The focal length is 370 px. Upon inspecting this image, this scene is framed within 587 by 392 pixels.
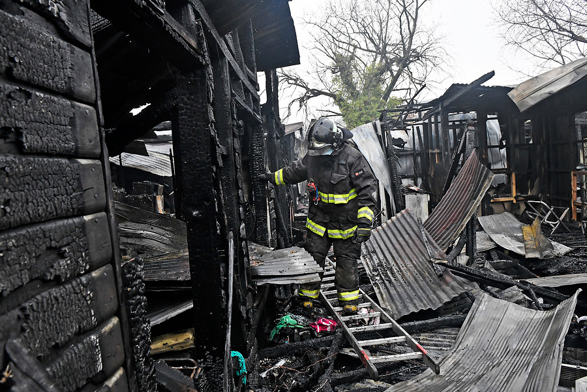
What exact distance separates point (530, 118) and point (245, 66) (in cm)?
904

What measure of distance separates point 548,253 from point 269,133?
558 centimetres

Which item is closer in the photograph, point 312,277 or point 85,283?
point 85,283

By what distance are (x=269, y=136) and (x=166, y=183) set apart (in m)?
10.8

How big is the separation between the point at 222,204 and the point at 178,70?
1039mm

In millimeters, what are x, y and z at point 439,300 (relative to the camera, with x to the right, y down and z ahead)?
(1771, 1266, 4473)

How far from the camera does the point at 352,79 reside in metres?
24.6

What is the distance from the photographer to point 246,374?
10.2ft

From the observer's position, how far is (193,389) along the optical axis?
2.27m

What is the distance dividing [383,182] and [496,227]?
286 cm

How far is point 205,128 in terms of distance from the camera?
2.71 metres

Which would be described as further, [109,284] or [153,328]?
[153,328]

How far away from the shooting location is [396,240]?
5.78 meters

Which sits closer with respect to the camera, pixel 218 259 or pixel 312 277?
pixel 218 259

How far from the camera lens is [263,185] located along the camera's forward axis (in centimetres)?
589

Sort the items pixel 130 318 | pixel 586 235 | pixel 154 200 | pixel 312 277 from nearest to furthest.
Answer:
pixel 130 318 → pixel 312 277 → pixel 586 235 → pixel 154 200

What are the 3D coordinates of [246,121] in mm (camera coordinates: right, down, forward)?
(-744, -1181, 5898)

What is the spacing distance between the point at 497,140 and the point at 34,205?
1503 centimetres

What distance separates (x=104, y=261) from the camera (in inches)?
54.6

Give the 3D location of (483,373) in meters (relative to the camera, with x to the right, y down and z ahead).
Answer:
(1.49, 1.39, 2.91)

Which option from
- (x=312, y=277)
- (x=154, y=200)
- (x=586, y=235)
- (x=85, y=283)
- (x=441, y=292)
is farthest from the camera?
(x=154, y=200)

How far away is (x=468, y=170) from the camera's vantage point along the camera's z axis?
570cm

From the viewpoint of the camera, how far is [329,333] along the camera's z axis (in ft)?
13.4
